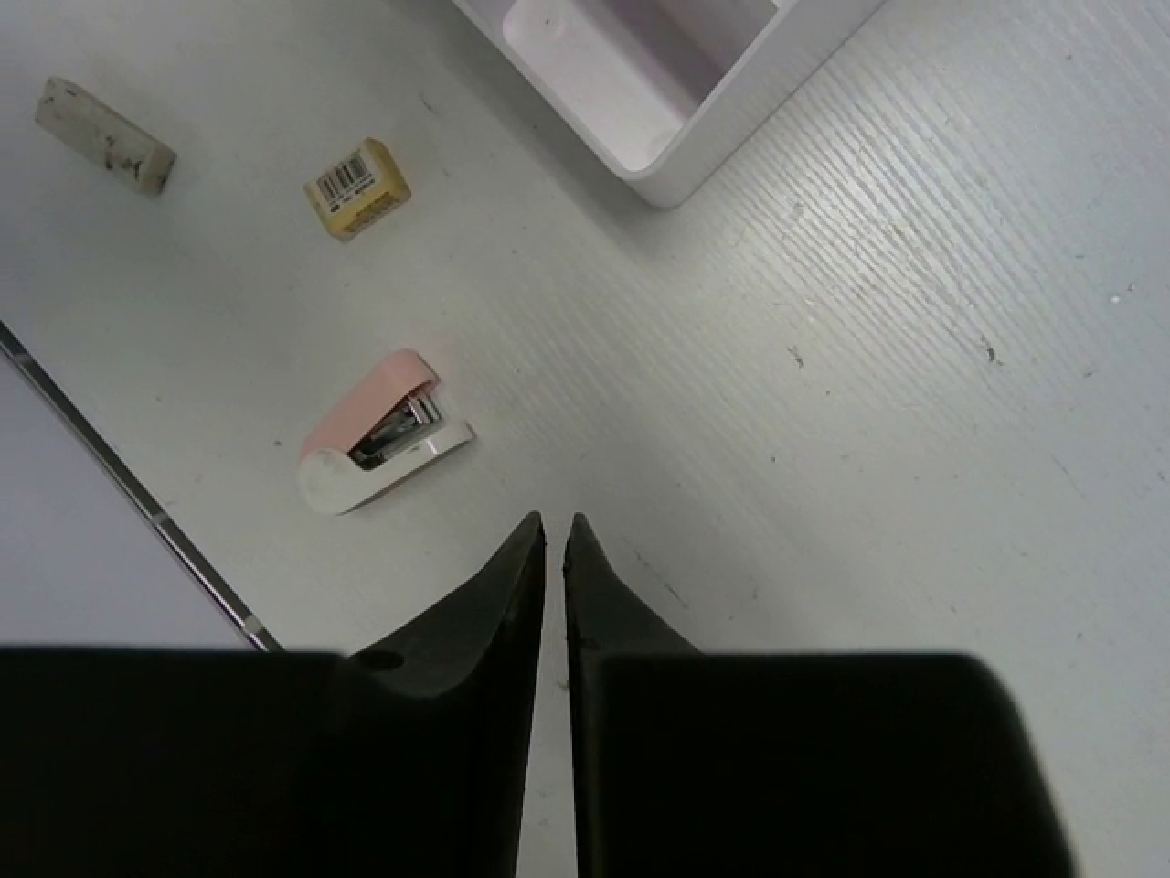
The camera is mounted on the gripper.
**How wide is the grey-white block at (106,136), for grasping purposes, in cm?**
2cm.

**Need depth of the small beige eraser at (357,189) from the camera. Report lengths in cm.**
26cm.

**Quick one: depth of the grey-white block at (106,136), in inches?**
11in.

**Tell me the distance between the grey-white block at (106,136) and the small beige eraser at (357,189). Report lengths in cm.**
11cm.

